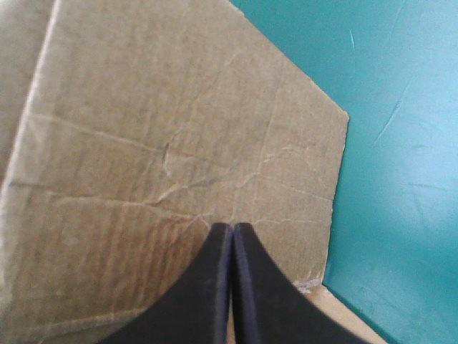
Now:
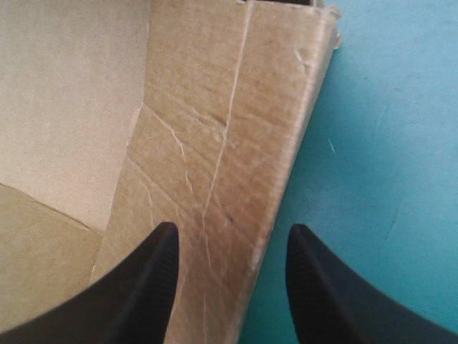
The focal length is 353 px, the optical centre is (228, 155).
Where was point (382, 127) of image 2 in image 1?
[400, 17]
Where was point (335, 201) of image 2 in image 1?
[342, 89]
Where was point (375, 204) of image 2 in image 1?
[379, 91]
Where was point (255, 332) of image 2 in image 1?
hidden
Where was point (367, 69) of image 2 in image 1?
out of view
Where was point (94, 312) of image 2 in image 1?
on the gripper
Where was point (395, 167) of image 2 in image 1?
[405, 54]
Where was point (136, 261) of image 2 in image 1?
on the gripper
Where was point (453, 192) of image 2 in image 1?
out of view
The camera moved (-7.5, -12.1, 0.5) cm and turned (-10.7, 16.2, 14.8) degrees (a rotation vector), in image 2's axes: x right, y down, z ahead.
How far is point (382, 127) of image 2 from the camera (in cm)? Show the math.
In image 1: (400, 17)
Lens distortion: small
Corrected for the turn = (400, 17) rotated by (10.7, -16.2, -14.8) degrees = (252, -79)
Disparity in y = -79 - 127 = -206 px
Pixels from centre = -79 - 155 = -234 px
Depth = (focal length * move down - pixels from centre * move ahead) / disparity = (353 * (-12.1) - (-234) * 0.5) / (-206) = (-4271.3 - (-117)) / (-206) = -4154.3 / (-206) = 20.2 cm
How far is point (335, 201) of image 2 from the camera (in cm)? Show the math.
In image 1: (342, 89)
Lens distortion: small
Corrected for the turn = (342, 89) rotated by (10.7, -16.2, -14.8) degrees = (214, 7)
Disparity in y = 7 - 201 = -194 px
Pixels from centre = 7 - 155 = -148 px
Depth = (focal length * move down - pixels from centre * move ahead) / disparity = (353 * (-12.1) - (-148) * 0.5) / (-194) = (-4271.3 - (-74)) / (-194) = -4197.3 / (-194) = 21.6 cm
